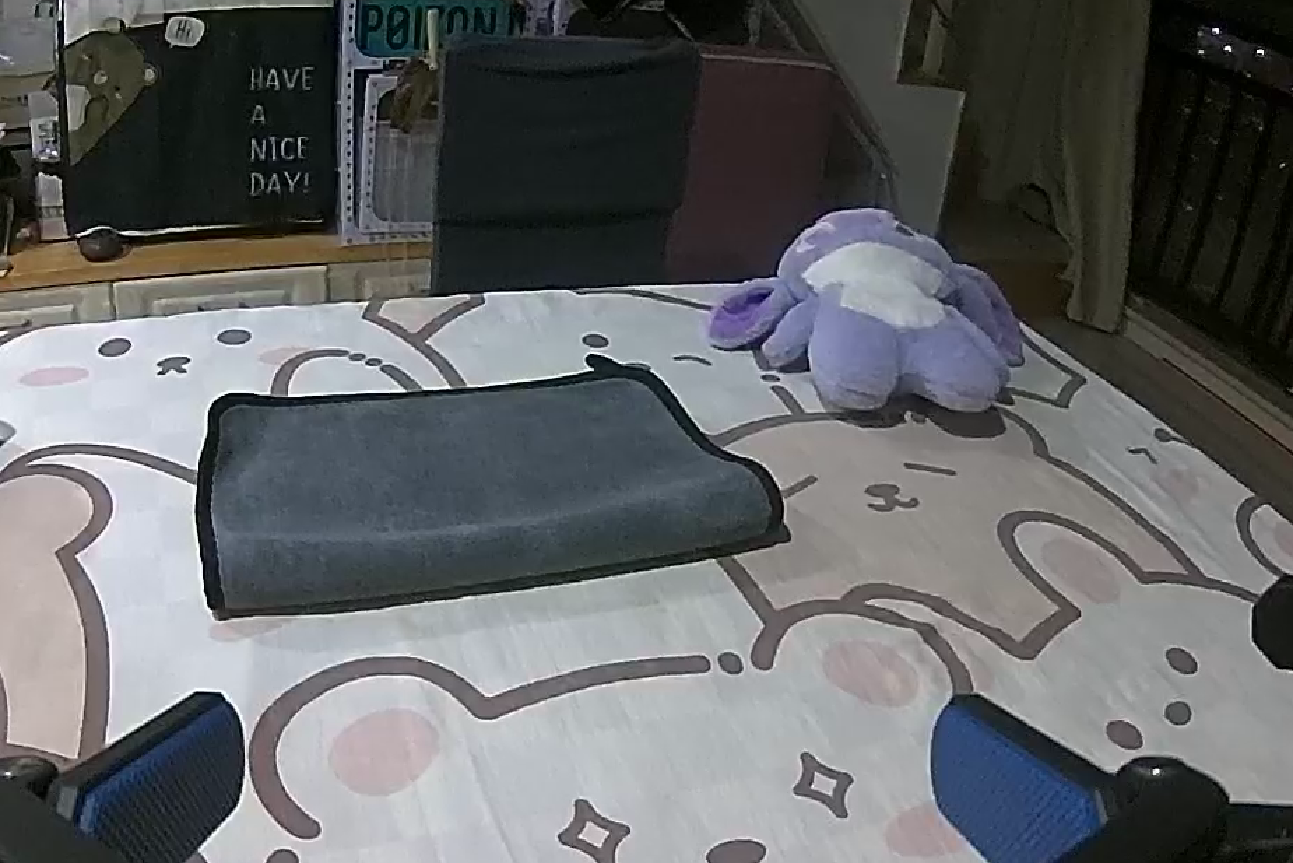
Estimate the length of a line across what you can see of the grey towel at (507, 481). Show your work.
True span ≈ 30.3 cm
Edge pixels: (199, 509), (749, 460)
Span in pixels = √((749 - 199)² + (509 - 460)²) = 552 px
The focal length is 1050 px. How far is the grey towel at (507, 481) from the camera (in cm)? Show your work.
Distance from the camera = focal length × true span / span in pixels = 1050 × 30.3 / 552 = 57.6 cm
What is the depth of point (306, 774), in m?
0.40
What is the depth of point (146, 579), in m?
0.49
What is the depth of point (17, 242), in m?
2.11
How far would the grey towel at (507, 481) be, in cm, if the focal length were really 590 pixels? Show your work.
Distance from the camera = focal length × true span / span in pixels = 590 × 30.3 / 552 = 32.4 cm
